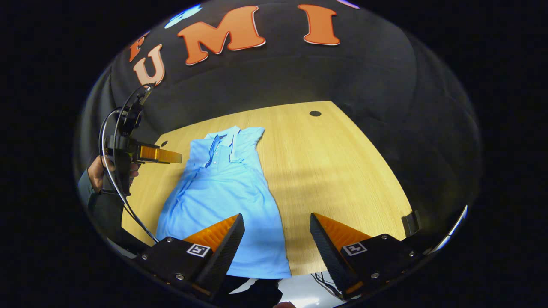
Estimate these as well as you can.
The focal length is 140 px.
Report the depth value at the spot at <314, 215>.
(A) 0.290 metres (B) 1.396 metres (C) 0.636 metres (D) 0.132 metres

(D)

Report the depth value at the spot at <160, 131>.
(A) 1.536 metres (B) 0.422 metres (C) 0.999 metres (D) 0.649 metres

(D)

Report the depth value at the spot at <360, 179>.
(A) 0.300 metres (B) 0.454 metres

(A)

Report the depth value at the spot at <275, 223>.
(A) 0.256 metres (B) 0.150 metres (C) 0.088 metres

(A)

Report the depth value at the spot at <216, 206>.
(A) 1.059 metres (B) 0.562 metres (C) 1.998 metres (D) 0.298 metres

(D)

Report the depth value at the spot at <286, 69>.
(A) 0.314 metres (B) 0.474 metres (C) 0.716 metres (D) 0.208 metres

(B)

